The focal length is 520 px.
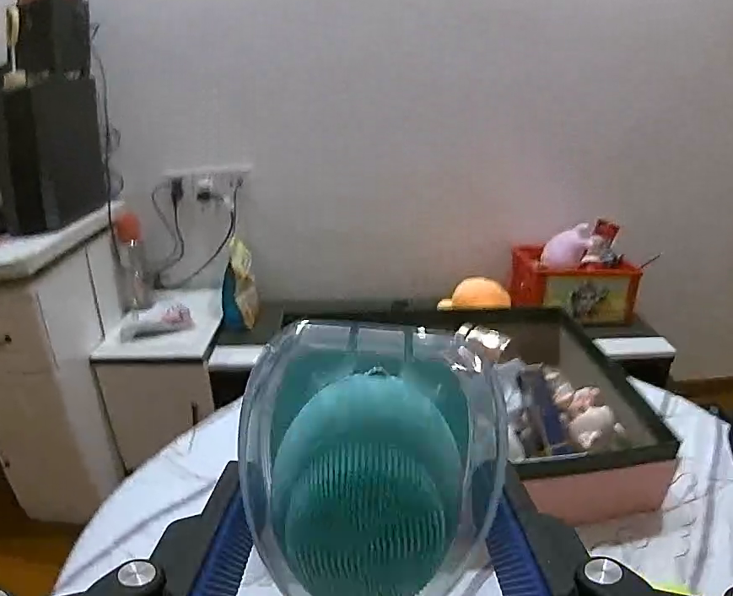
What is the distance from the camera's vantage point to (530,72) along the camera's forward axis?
4.195ft

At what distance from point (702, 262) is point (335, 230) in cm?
121.9

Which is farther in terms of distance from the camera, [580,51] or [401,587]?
[580,51]

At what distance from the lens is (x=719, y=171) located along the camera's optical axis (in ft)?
4.535

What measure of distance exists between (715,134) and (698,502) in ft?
4.997

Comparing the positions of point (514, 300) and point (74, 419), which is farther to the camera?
point (514, 300)

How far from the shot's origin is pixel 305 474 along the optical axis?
0.279 feet

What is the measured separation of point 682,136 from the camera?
1.345 m

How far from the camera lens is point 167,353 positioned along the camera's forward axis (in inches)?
44.02

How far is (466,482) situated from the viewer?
0.088 metres

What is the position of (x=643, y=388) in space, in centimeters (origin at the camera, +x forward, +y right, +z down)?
(45.0, 26.9, 8.4)

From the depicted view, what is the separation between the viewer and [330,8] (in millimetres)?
1203

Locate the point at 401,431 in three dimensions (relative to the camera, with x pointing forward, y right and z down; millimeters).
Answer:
(88, 6, 23)

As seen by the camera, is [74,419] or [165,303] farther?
[165,303]

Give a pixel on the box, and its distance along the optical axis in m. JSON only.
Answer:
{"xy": [595, 464], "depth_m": 0.281}

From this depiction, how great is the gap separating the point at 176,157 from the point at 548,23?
1.083m

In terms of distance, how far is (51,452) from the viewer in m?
1.037

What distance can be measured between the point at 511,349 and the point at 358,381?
38.2 cm

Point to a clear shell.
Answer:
[368,482]
